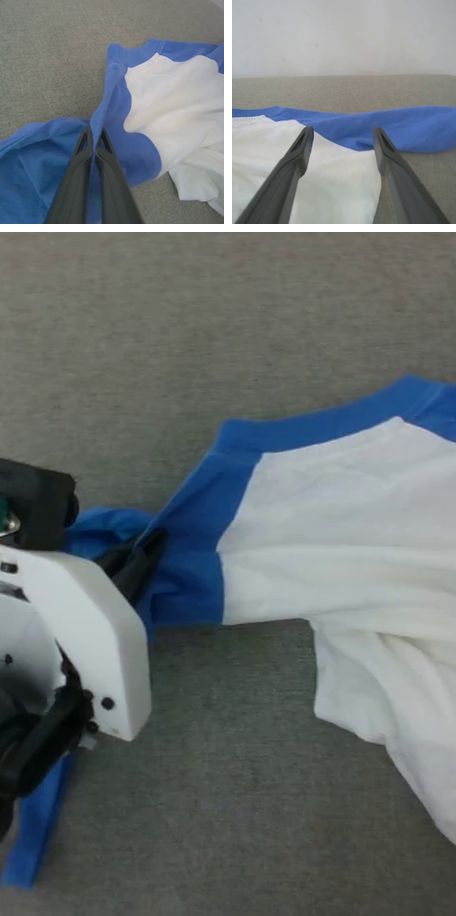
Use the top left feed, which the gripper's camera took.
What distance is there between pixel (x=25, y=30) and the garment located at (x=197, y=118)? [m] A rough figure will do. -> About 0.24 m
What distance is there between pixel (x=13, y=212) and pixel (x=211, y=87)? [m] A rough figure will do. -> About 0.28 m
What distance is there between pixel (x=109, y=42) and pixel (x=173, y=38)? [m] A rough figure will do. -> About 0.14 m
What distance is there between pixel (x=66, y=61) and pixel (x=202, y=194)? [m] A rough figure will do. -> About 0.22 m
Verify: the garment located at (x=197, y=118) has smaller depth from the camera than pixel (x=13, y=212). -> No
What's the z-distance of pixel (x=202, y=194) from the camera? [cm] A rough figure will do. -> About 18 cm
